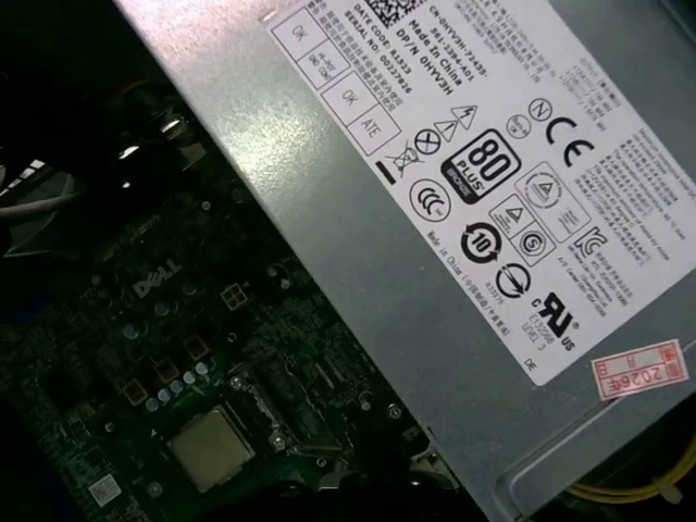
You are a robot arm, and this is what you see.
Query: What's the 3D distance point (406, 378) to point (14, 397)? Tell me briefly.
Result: Around 23.0 cm, point to point.
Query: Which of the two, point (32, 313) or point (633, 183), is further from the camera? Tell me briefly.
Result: Probably point (32, 313).
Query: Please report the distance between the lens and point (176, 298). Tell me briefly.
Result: Close to 21.5 cm.
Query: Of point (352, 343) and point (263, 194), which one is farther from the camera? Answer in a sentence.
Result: Point (352, 343) sits farther back.
